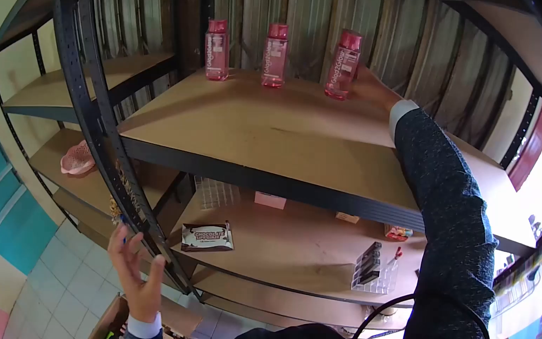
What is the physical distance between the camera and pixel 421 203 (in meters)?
0.26

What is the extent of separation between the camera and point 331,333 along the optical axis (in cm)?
103.2

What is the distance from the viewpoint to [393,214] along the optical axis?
289mm

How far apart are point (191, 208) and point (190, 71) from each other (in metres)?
0.47

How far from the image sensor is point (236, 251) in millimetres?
608

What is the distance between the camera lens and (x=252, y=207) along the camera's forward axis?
73.9 centimetres

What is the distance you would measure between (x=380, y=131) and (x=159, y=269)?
1.552 feet

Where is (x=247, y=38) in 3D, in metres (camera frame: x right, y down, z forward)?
(-0.076, -0.491, 0.700)

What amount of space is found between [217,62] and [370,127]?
0.39 m

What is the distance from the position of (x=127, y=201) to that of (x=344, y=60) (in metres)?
0.66

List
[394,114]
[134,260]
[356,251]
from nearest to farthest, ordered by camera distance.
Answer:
1. [134,260]
2. [394,114]
3. [356,251]

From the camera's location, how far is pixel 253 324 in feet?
3.66

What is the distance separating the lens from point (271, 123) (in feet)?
1.25

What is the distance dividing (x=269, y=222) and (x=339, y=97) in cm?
44.5

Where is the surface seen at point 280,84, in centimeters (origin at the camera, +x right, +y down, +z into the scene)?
(2.7, -20.9, 50.3)

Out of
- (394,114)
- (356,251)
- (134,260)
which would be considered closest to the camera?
(134,260)

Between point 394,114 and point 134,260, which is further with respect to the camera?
point 394,114

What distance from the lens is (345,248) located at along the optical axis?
67.0 cm

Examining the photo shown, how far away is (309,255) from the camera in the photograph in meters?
0.63

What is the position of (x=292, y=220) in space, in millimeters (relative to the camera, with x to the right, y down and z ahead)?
(74, 170, 718)

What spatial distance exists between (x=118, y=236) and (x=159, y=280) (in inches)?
3.37
